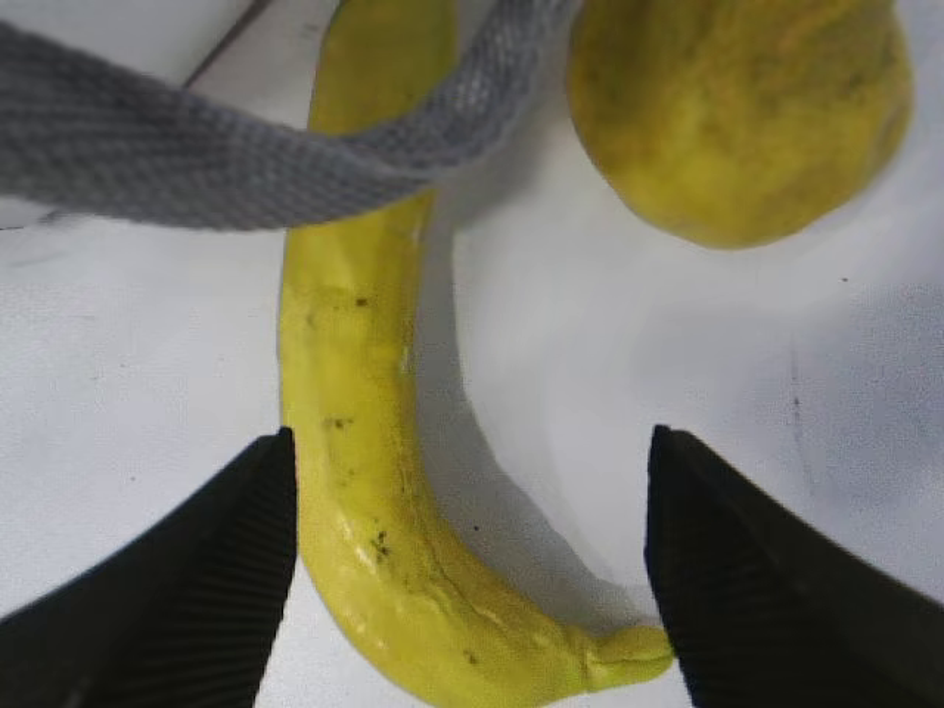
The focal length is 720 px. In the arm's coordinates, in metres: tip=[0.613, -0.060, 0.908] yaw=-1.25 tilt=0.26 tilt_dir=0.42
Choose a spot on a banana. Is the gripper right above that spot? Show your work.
Banana: at (362, 428)
Going straight down, the gripper lands at: (471, 359)
Gap right in the image ≈ -0.028 m
Gap up in the image ≈ -0.010 m
Image right, in the arm's axes = (cos(yaw), sin(yaw)) = (cos(-1.25), sin(-1.25)) = (0.315, -0.949)
Image up, in the arm's axes = (-sin(yaw), cos(yaw)) = (0.949, 0.315)
Move = gap right × image right + gap up × image up = -0.028 × (0.315, -0.949) + (-0.010) × (0.949, 0.315) = (-0.018, 0.023) m
Target = tip + move = (0.613, -0.060) + (-0.018, 0.023) = (0.595, -0.037) m
Distance to move = √((-0.018)² + 0.023²) = 0.029 m
Lined up (within 0.02 m)? 0.029 ≥ 0.02, so no
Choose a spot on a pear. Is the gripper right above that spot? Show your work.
Pear: at (738, 120)
Going straight down, the gripper lands at: (471, 359)
Gap right in the image ≈ 0.053 m
Gap up in the image ≈ 0.062 m
Image right, in the arm's axes = (cos(yaw), sin(yaw)) = (cos(-1.25), sin(-1.25)) = (0.315, -0.949)
Image up, in the arm's axes = (-sin(yaw), cos(yaw)) = (0.949, 0.315)
Move = gap right × image right + gap up × image up = 0.053 × (0.315, -0.949) + 0.062 × (0.949, 0.315) = (0.076, -0.031) m
Target = tip + move = (0.613, -0.060) + (0.076, -0.031) = (0.689, -0.091) m
Distance to move = √(0.076² + (-0.031)²) = 0.082 m
Lined up (within 0.02 m)? 0.082 ≥ 0.02, so no
